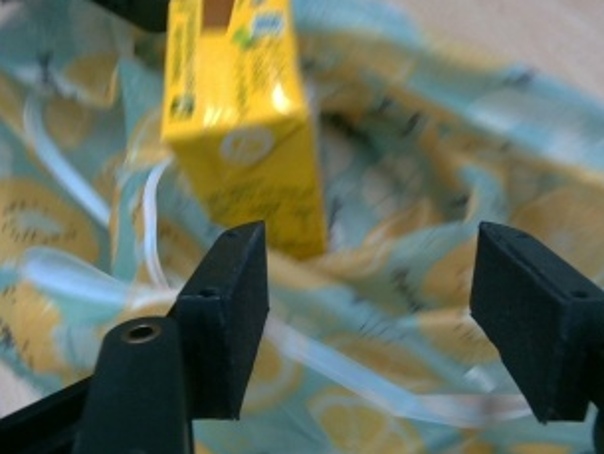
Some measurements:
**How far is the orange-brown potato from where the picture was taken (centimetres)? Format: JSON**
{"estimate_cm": null}

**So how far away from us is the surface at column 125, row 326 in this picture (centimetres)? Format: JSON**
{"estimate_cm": 6.9}

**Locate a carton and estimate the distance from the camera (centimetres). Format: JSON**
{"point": [242, 115], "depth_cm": 12.6}

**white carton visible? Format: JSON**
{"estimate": false}

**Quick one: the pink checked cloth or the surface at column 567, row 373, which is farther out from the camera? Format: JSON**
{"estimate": null}

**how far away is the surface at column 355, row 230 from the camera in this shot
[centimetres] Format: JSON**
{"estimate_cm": 21.2}

